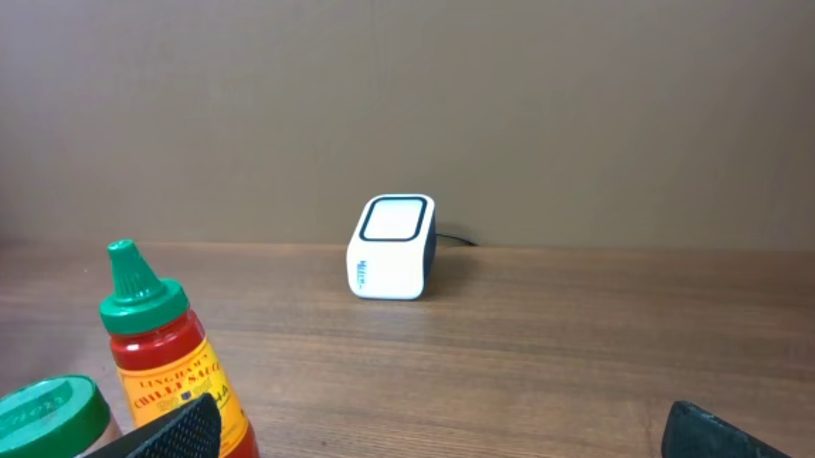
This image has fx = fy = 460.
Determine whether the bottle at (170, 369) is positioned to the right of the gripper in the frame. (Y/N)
N
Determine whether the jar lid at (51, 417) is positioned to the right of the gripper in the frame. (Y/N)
N
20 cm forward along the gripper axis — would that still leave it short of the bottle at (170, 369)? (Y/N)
N
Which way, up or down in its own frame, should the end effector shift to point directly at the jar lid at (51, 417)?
down
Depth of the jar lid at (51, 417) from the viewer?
about 26.3 cm
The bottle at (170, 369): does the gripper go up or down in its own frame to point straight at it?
down
